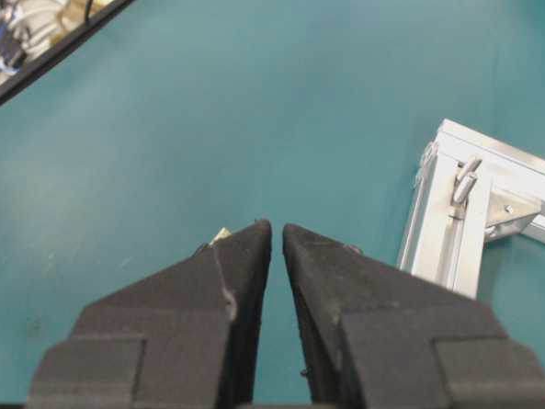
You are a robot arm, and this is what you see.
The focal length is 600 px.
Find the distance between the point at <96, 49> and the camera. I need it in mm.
Around 327 mm.
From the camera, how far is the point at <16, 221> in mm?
Around 246 mm.
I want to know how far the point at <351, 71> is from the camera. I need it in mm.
Around 362 mm.
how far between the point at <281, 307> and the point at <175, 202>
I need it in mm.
Around 69 mm.
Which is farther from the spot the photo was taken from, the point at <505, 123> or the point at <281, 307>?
The point at <505, 123>.
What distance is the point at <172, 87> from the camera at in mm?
Around 320 mm.
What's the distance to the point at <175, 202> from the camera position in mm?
Around 269 mm.
